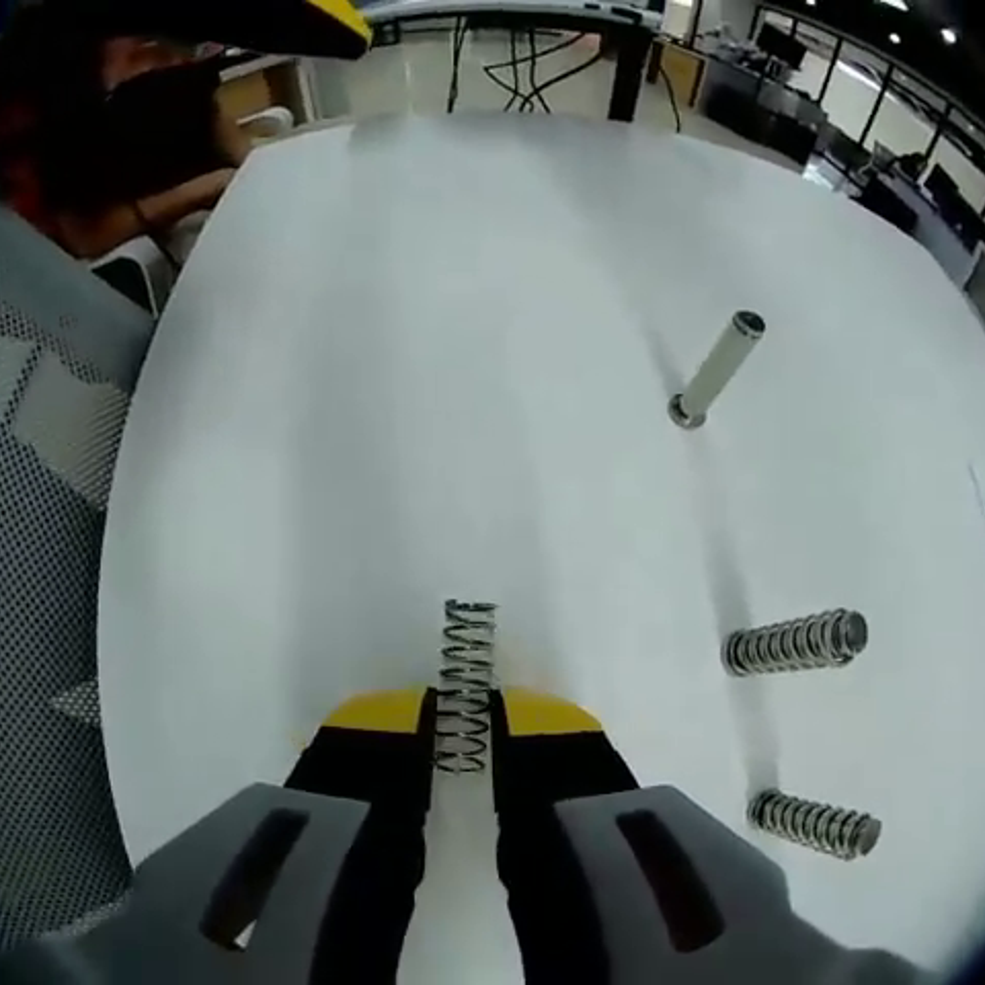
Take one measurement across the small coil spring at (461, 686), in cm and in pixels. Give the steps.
Real size ≈ 1.5 cm
Opposite edges: (439, 685), (491, 689)
Size in the image = √((491 − 439)² + (689 − 685)²) = 52 px
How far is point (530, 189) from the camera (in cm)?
23.1
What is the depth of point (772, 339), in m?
0.181
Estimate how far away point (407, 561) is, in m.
0.140
